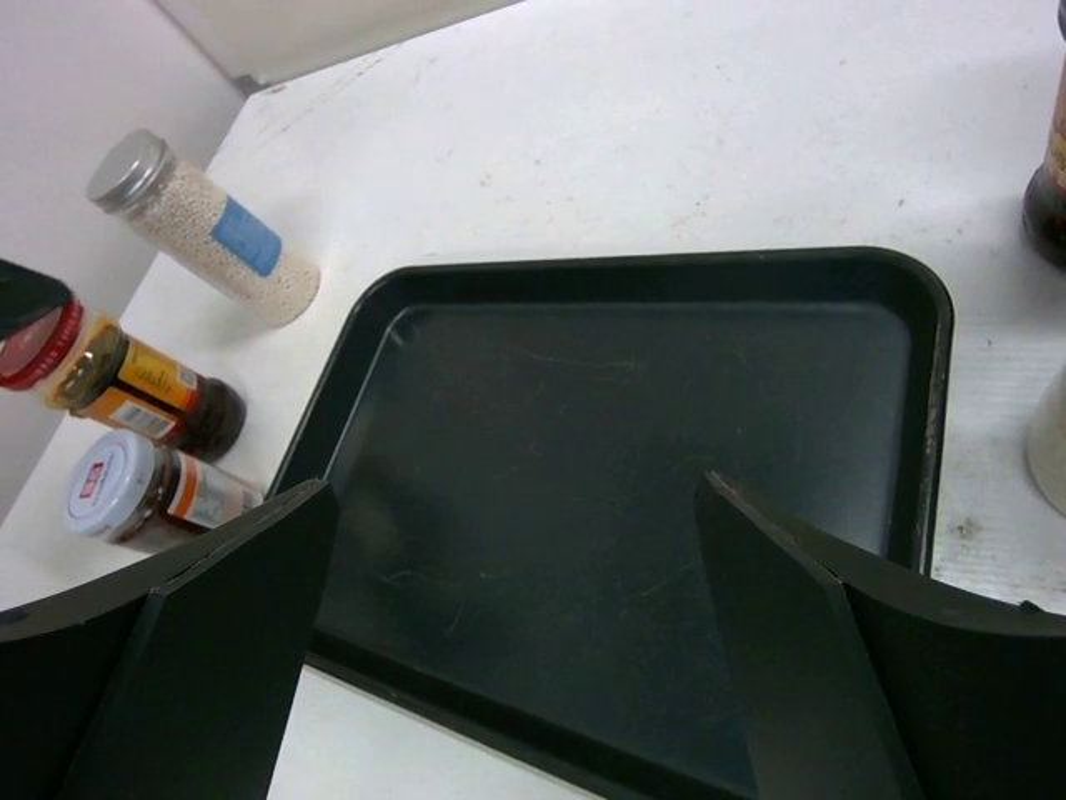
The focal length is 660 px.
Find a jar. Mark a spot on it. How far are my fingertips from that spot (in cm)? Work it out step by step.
Where the fingertips would meet: at (513, 491), depth ≈ 14.9 cm
Jar: at (164, 199), depth ≈ 40.8 cm
Ahead = object depth − fingertip depth = 40.8 − 14.9 = 25.9 cm
Right of the fingertips ≈ -22.9 cm
Down from the fingertips ≈ -14.9 cm
Distance = √(ahead² + right² + down²) = √(25.9² + (-22.9)² + (-14.9)²) = 37.6 cm
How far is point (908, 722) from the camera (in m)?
0.06
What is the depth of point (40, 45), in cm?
64.7
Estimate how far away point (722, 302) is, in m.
0.33
